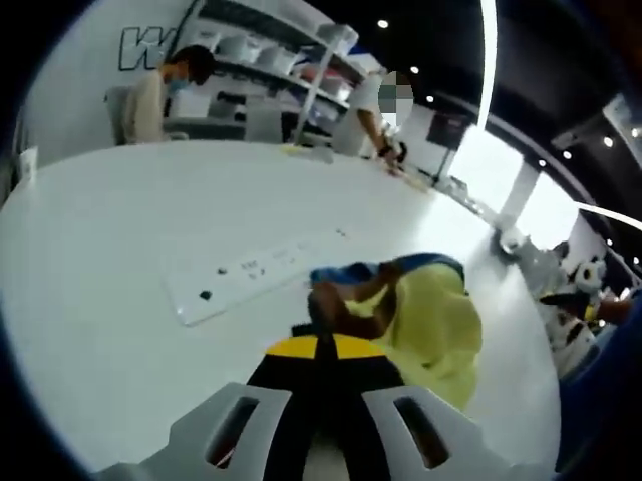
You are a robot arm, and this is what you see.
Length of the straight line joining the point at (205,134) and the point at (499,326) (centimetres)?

238.8 centimetres.

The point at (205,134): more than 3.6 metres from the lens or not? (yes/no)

No.

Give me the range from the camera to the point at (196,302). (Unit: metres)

0.155 metres.

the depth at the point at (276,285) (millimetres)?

210 millimetres.

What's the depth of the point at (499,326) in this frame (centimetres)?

27.6 centimetres.

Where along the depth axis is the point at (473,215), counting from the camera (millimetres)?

1477 millimetres.

